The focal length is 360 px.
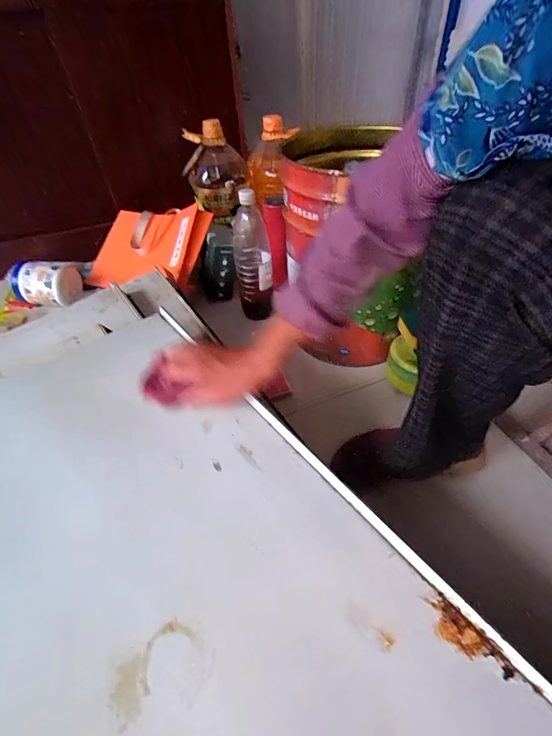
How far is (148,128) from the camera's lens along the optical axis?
3.035 feet

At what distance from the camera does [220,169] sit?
2.963ft

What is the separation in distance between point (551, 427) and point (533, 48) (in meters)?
0.53

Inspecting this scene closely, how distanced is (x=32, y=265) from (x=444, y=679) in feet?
3.40

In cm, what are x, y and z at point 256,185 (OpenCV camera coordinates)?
(-4.8, -47.2, 92.4)

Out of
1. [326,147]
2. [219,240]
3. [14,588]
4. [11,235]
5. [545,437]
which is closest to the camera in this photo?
[14,588]

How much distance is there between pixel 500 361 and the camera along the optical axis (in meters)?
0.28

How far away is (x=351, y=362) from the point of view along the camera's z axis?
0.72m

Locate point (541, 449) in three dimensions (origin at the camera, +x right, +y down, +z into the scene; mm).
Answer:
(407, 123, 526)

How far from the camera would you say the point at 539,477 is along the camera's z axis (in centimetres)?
51.6

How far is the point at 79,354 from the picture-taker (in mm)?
544

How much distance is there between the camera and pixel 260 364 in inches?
16.17

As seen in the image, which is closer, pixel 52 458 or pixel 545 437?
pixel 52 458

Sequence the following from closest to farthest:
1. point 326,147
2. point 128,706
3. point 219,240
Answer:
point 128,706
point 326,147
point 219,240

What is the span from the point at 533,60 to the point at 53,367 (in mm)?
582

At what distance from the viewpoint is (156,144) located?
3.049ft

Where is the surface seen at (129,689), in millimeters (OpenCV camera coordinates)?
(-115, 253, 286)

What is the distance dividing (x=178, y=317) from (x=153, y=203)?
1.918 ft

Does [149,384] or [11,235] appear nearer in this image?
[149,384]

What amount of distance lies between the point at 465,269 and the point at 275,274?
578 mm

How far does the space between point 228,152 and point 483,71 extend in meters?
0.82

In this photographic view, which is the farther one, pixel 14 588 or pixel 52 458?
pixel 52 458

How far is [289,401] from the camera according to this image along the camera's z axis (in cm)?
67.0
